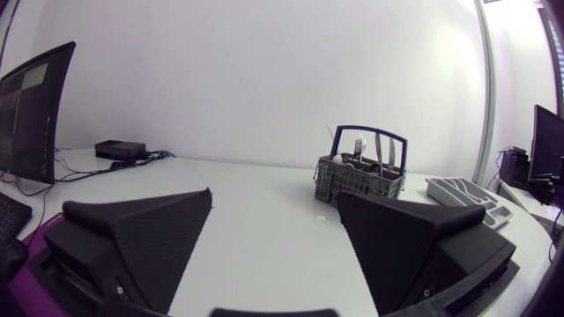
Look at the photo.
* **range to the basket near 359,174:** 437 mm
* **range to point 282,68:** 747 mm
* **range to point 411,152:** 834 mm
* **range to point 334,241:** 354 mm
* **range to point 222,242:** 329 mm
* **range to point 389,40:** 726 mm
